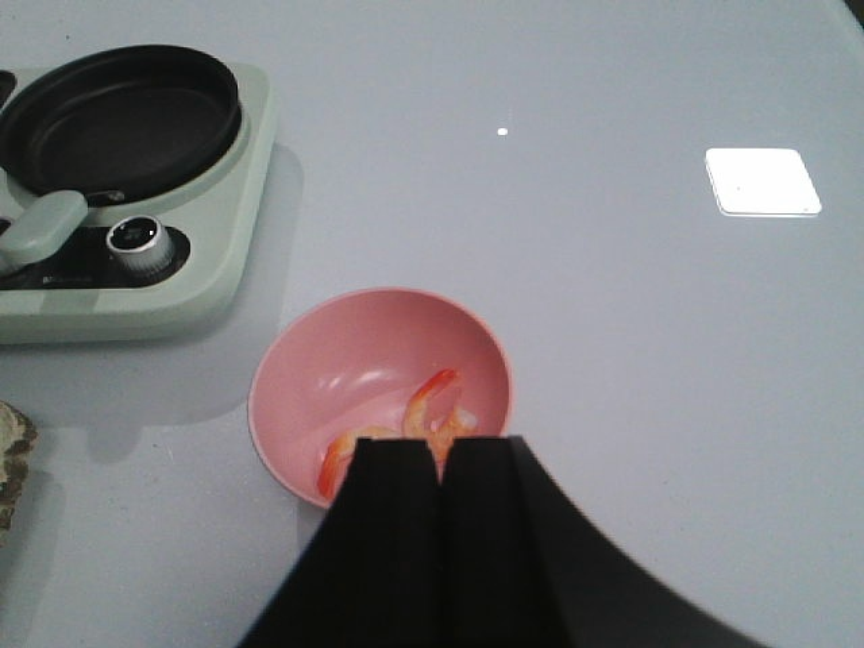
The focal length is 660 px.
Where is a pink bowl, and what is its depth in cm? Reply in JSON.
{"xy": [343, 370], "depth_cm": 39.4}
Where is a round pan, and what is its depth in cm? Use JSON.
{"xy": [122, 124], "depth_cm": 49.3}
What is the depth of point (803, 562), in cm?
33.4
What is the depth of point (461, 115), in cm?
57.7
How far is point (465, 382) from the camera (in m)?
0.38
